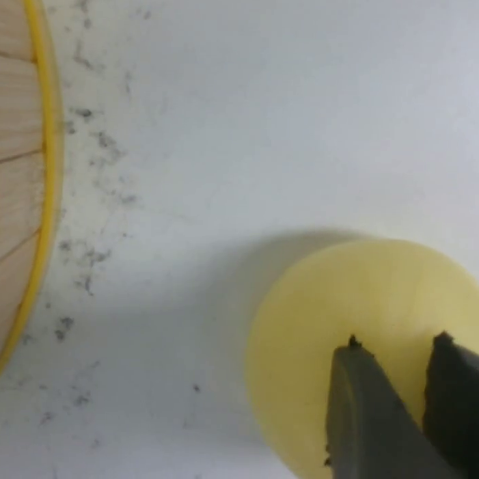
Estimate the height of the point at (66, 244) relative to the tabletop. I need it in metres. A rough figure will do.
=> 0.00 m
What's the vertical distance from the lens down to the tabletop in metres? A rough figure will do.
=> 0.15 m
